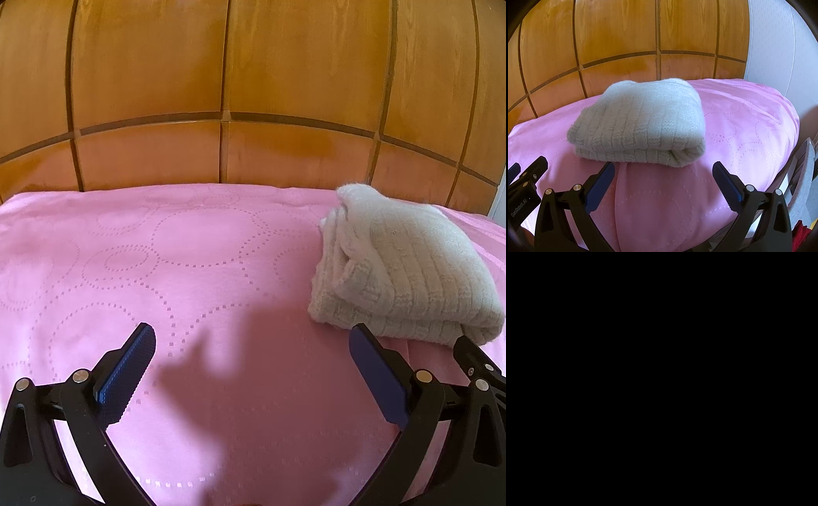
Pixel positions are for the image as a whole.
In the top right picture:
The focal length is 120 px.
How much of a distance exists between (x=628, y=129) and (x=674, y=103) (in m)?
0.090

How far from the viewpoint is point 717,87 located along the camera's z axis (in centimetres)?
54.1

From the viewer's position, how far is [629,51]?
464mm

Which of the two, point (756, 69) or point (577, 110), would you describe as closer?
point (577, 110)

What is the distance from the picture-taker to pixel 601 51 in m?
0.408

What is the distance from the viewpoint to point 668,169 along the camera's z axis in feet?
0.646

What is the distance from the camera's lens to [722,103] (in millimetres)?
388

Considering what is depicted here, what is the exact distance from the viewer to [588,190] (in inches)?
2.49

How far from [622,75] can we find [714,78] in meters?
0.614

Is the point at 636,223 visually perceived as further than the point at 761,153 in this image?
No

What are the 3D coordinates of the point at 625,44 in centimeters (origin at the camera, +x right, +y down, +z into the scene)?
(-18.0, -39.9, 43.1)

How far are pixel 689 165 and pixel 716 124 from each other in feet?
0.495

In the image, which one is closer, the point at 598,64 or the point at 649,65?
the point at 598,64

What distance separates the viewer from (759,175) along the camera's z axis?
16.7 cm

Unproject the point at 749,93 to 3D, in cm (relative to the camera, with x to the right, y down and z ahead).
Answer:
(45.2, -19.0, 49.2)

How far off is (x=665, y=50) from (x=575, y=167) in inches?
24.59

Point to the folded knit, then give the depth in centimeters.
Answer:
(640,122), 16.5 centimeters

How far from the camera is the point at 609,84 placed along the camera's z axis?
0.528 metres
